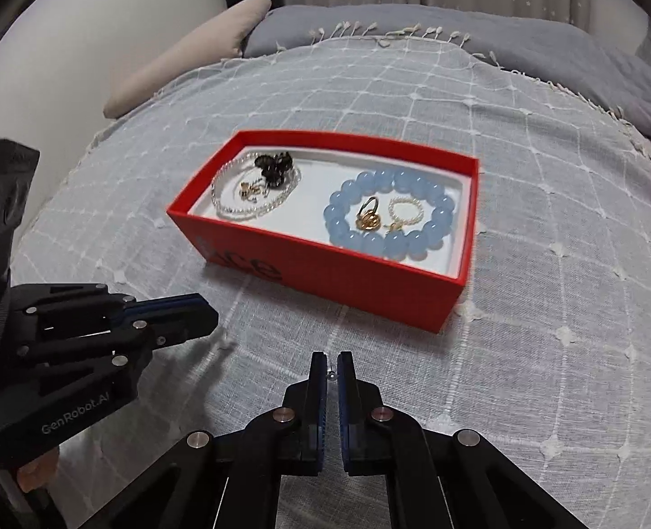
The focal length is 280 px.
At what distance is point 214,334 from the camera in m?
0.17

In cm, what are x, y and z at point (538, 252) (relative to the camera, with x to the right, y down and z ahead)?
(15.1, -1.2, 15.7)

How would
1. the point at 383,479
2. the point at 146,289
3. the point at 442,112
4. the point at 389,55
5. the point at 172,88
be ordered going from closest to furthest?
the point at 383,479
the point at 146,289
the point at 442,112
the point at 389,55
the point at 172,88

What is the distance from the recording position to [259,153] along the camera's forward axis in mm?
200

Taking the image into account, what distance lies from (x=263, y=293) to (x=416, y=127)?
8.93 inches

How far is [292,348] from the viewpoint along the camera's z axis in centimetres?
15.4

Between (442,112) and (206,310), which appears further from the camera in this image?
(442,112)

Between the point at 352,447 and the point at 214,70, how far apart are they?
0.82m

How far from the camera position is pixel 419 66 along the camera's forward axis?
1.268ft

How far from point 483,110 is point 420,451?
0.35 m

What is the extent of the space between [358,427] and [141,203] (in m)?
0.34

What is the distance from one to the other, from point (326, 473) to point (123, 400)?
0.10 m

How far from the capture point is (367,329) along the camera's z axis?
0.500 ft

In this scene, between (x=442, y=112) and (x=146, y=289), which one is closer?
(x=146, y=289)

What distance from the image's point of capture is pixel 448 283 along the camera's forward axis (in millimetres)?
102

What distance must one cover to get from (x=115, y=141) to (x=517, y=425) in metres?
0.86

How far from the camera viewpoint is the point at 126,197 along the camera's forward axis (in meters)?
0.31

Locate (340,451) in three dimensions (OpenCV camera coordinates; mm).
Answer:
(7, 93, 117)

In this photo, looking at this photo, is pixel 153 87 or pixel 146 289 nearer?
pixel 146 289

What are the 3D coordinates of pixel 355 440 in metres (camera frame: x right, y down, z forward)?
(0.008, 0.049, 0.067)

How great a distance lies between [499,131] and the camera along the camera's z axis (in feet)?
0.79

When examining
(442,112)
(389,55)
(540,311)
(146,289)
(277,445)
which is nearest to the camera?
(277,445)

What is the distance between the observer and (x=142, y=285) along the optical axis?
20.7 centimetres
